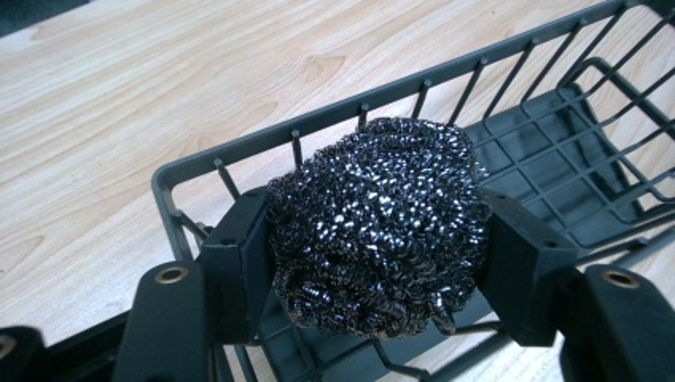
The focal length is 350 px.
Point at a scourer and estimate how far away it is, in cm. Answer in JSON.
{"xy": [378, 210], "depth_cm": 7.4}
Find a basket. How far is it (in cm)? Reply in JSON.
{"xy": [556, 97], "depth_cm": 20.5}
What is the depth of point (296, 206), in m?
0.081
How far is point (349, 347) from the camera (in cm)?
16.2
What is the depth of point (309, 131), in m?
0.122
